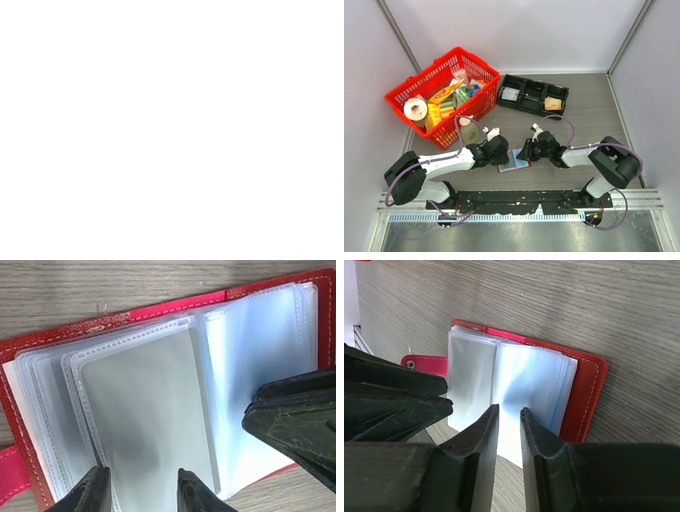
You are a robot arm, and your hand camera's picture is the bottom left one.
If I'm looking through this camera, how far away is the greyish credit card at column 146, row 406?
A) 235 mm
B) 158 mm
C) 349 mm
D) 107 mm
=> B
